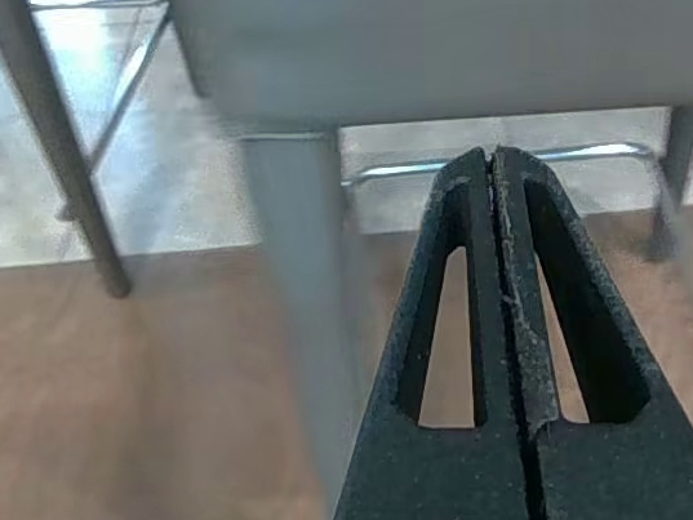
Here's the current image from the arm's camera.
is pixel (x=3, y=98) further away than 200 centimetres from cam no
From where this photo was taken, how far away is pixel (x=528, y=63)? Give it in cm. 32 centimetres
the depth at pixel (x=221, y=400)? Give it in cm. 90 centimetres
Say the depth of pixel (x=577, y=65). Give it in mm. 323 millimetres
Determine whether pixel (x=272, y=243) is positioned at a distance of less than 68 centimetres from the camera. yes
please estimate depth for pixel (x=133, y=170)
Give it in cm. 117 centimetres
